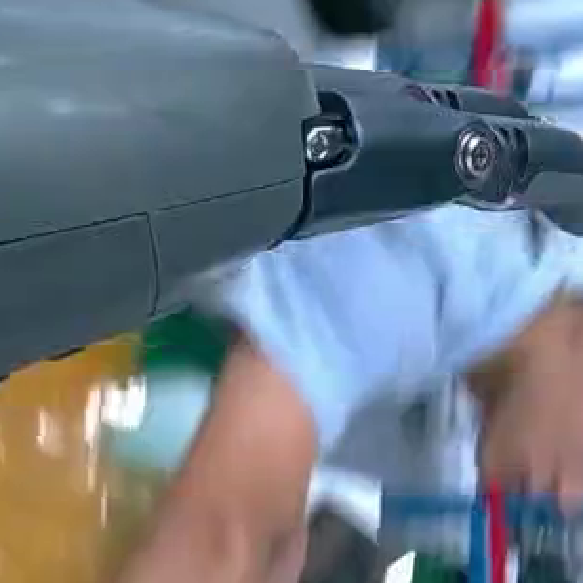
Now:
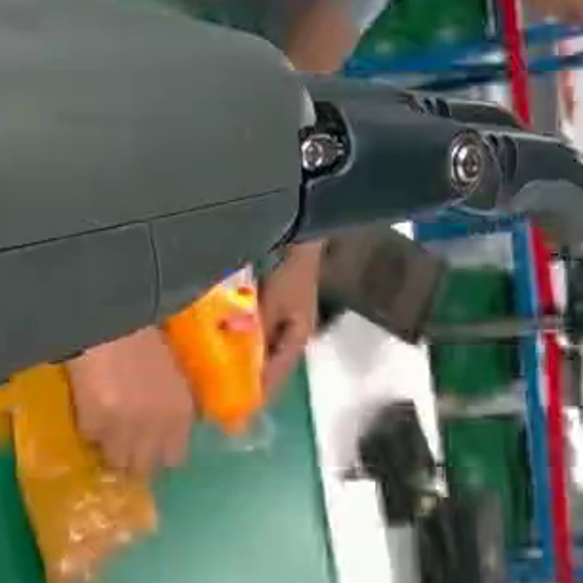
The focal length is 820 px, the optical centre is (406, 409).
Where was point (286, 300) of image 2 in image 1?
out of view
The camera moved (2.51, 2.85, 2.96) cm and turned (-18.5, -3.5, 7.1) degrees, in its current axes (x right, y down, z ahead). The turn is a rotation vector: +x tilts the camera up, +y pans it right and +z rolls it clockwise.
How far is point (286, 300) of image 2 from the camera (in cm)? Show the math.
In image 1: out of view, so can't triangulate
Depth ≈ 71.7 cm
